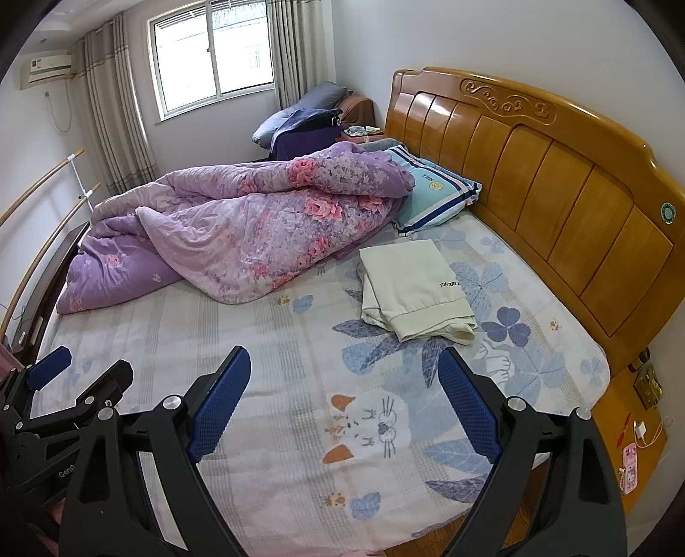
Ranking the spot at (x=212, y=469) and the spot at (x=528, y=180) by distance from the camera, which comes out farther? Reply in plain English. Of the spot at (x=212, y=469) and the spot at (x=528, y=180), the one with the larger depth is the spot at (x=528, y=180).
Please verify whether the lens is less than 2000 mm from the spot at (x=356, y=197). yes
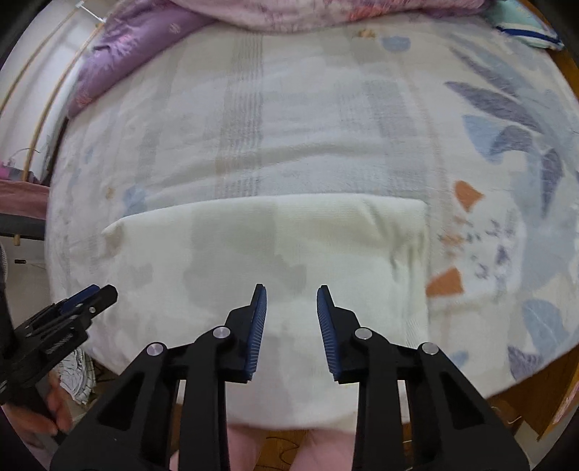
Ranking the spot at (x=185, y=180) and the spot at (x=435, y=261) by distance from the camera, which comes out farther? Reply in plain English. Of the spot at (x=185, y=180) and the spot at (x=435, y=261), the one with the larger depth is the spot at (x=185, y=180).
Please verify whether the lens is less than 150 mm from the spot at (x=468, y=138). no
